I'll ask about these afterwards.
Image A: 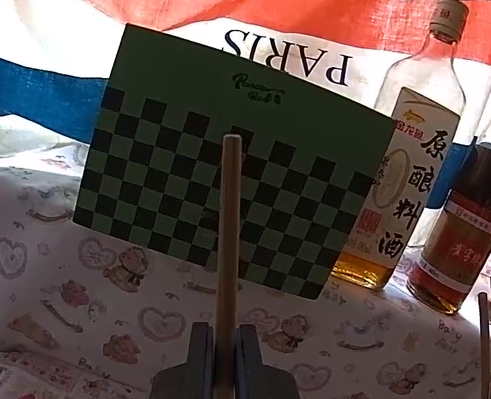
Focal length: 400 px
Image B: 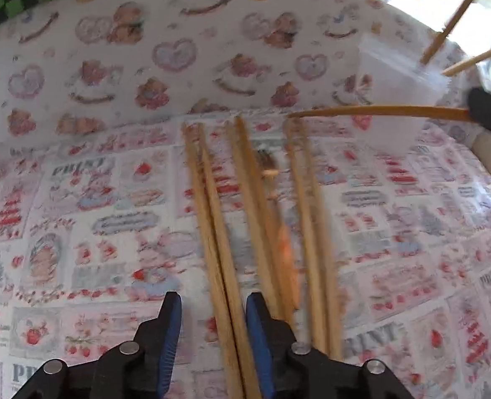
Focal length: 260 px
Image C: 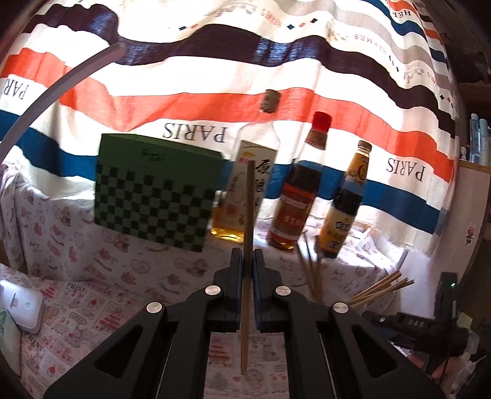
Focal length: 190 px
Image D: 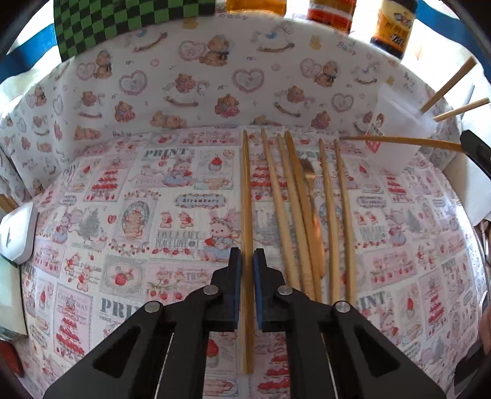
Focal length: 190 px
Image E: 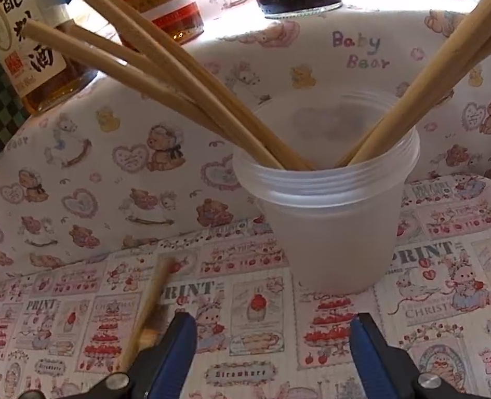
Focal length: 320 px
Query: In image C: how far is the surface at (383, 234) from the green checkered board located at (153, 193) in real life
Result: about 462 mm
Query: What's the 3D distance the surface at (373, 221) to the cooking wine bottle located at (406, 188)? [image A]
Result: about 38 mm
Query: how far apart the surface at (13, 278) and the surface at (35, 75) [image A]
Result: about 158 mm
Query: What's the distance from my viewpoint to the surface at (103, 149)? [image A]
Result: about 229 mm
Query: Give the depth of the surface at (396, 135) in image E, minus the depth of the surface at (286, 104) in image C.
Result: -162 mm
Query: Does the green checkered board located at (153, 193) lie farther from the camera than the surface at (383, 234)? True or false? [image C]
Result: false
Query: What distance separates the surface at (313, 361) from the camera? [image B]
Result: about 67 mm
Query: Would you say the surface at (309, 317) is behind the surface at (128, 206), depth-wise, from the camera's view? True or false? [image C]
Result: false
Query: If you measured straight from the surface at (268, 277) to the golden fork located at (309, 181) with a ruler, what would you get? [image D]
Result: about 112 mm
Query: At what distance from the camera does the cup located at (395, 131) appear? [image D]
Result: about 154 mm
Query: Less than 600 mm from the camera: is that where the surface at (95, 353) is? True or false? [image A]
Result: true
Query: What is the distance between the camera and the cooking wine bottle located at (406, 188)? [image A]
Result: about 296 mm
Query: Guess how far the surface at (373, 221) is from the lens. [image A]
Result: about 304 mm
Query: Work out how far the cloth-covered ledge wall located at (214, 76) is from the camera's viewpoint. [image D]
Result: about 170 mm
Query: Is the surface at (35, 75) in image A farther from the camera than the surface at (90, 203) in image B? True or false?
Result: true
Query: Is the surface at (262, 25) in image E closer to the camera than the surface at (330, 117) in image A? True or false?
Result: true
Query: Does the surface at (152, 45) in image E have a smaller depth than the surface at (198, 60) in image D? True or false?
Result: true
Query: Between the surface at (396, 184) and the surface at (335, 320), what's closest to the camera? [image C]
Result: the surface at (335, 320)
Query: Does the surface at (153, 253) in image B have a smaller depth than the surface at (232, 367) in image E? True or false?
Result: true
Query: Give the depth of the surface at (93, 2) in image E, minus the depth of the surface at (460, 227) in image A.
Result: -208 mm
